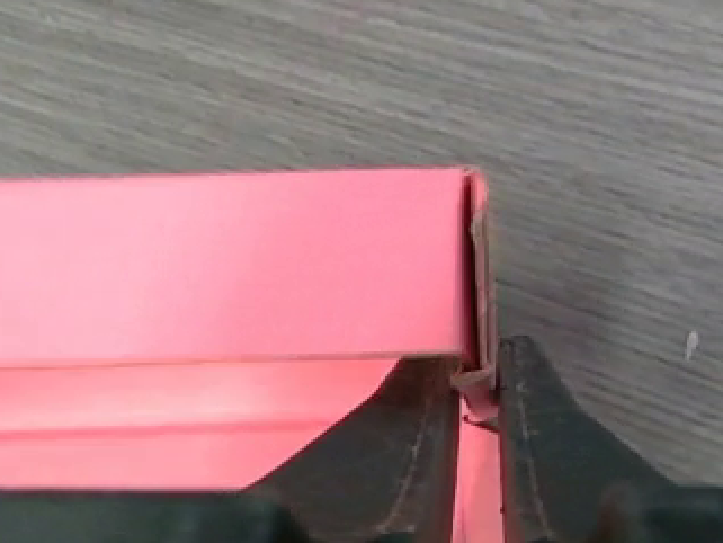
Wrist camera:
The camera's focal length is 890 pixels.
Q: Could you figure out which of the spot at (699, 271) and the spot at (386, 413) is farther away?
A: The spot at (699, 271).
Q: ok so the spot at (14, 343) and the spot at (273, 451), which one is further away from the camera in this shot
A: The spot at (273, 451).
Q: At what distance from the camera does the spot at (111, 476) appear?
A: 7.0 inches.
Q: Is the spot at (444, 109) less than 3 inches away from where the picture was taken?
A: No.
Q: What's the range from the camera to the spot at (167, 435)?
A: 7.1 inches.
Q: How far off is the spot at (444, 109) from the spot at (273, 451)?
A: 3.2 inches.
